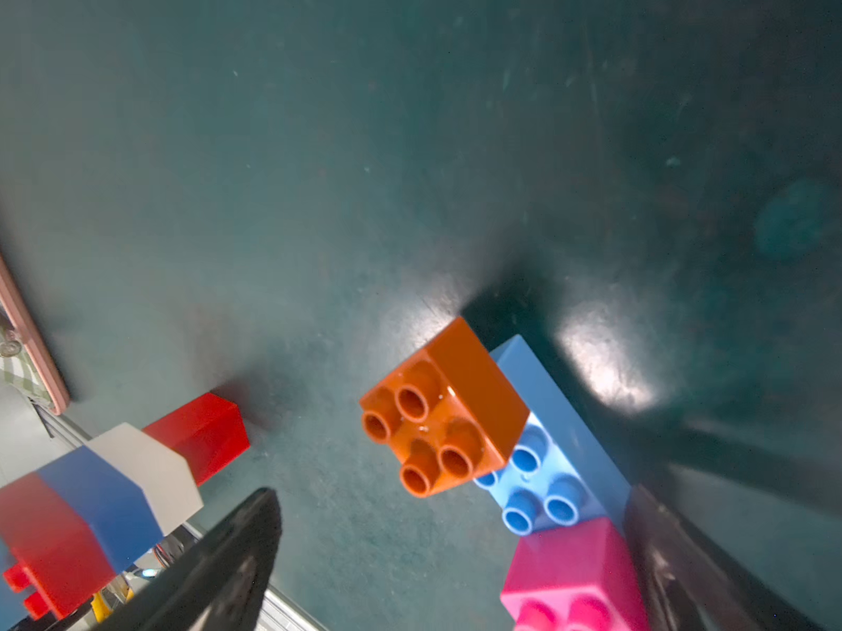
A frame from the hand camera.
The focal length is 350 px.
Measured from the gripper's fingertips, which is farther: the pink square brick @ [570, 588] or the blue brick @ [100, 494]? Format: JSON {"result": "blue brick"}
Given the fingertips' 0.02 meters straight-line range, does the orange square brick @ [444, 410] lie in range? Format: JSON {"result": false}
